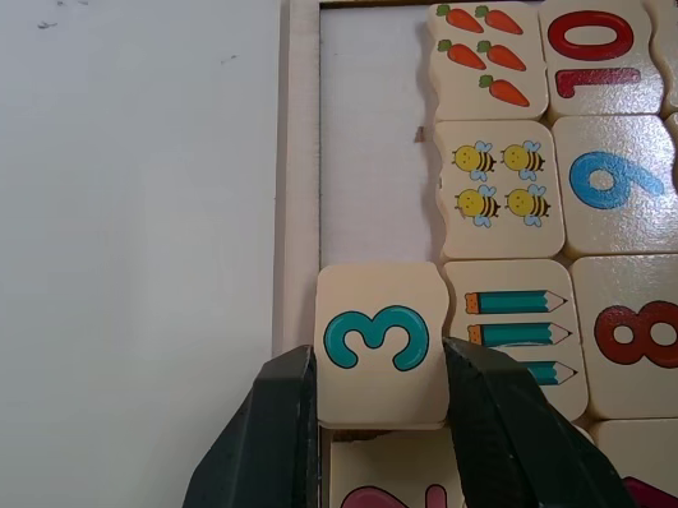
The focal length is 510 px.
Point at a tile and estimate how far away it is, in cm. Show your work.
Position in the image: (653, 366)
Opposite edges: (637, 257), (659, 416)
Apparent span = sqrt((659 - 637)^2 + (416 - 257)^2) = 161 px
True span ≈ 3.5 cm
Depth = focal length * true span / apparent span = 510 * 3.5 / 161 = 11.1 cm
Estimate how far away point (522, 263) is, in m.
0.113
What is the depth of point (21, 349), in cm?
11.9
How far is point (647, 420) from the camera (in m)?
0.103
